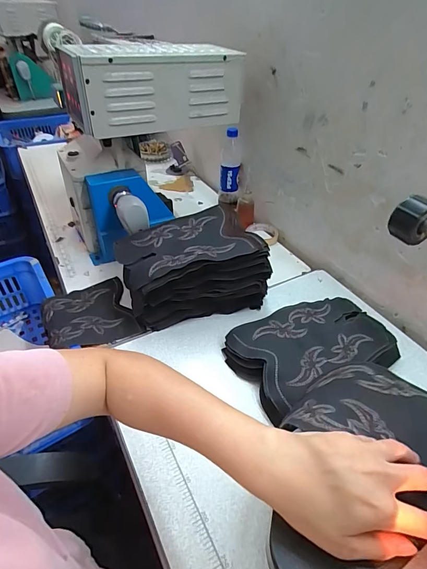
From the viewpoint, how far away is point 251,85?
794 millimetres

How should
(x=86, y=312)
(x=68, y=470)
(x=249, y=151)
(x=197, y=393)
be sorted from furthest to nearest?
(x=249, y=151), (x=86, y=312), (x=68, y=470), (x=197, y=393)

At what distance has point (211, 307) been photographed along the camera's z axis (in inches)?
25.89

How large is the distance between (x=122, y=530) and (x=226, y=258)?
50.9 centimetres

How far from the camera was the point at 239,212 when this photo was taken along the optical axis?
0.94 m

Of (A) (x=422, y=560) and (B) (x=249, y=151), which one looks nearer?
(A) (x=422, y=560)

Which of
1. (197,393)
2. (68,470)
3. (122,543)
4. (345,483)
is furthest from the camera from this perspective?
(122,543)

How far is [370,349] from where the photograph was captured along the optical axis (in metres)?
0.56

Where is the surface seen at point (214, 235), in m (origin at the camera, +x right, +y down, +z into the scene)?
(0.003, -0.096, 0.661)

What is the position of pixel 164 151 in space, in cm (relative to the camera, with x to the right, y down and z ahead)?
(-18.7, -51.1, 129.6)

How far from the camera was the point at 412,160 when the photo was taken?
1.810 ft

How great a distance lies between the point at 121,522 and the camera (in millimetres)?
605

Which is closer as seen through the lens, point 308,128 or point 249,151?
point 308,128

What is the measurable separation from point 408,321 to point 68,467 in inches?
25.29

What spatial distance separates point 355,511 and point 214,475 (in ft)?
0.86

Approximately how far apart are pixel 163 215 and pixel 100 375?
0.56 m

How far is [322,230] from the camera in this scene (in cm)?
79.2

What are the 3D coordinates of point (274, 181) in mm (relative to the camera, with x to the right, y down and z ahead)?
(160, -267, 882)

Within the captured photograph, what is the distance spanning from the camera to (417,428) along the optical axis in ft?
1.08

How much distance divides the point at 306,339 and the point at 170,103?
1.732ft

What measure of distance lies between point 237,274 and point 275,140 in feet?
1.44

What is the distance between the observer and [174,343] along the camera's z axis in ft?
2.10

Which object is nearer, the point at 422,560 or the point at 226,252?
the point at 422,560
